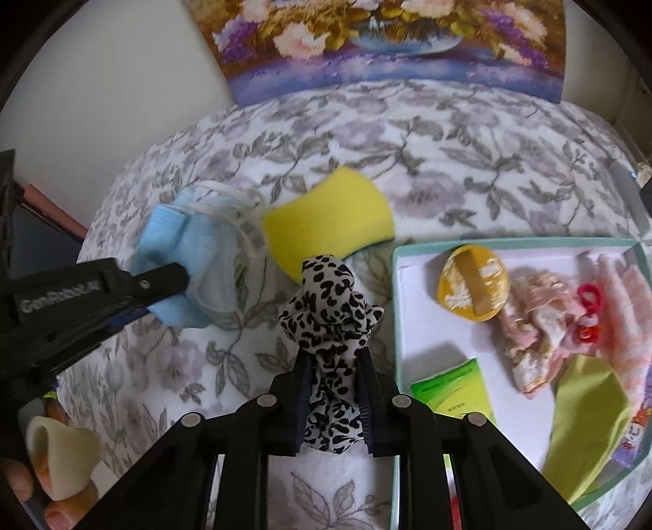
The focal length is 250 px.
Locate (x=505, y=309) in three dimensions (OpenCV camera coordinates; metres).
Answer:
(0.118, 0.015, 0.138)

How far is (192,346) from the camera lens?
0.710 ft

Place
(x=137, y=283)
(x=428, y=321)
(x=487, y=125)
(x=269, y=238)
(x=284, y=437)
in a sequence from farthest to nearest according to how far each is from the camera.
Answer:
(x=487, y=125) > (x=269, y=238) > (x=428, y=321) > (x=137, y=283) > (x=284, y=437)

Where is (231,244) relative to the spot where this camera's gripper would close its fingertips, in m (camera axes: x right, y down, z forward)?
(-0.063, -0.063, 0.019)

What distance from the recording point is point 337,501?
14.0cm

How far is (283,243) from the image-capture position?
0.610ft

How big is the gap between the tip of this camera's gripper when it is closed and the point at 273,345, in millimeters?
82

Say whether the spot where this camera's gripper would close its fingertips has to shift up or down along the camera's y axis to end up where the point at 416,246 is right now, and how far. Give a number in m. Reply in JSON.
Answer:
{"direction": "up", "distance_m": 0.063}

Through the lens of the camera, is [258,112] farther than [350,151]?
Yes

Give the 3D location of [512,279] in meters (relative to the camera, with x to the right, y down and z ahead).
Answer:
(0.143, -0.006, 0.159)

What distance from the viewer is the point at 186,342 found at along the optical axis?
220 mm

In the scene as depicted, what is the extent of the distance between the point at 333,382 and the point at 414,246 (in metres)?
0.103

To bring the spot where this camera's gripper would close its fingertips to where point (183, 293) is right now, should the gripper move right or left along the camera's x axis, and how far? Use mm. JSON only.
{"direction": "left", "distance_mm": 85}

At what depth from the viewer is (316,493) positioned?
14.6 cm

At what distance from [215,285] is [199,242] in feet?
0.091

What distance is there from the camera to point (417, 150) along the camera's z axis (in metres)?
0.223

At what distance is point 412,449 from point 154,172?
57.3 centimetres

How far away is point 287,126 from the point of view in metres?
0.293

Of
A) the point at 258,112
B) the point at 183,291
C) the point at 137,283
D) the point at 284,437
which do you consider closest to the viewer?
the point at 284,437

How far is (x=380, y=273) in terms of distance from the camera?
0.192 metres

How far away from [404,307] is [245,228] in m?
0.175

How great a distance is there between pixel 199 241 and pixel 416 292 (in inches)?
5.96

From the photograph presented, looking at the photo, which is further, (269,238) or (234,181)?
(234,181)

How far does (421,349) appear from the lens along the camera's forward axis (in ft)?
0.536

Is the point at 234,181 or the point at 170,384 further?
the point at 234,181

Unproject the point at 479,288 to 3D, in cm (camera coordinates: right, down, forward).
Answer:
(9.8, 0.1, 14.4)

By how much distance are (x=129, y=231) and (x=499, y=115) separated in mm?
602
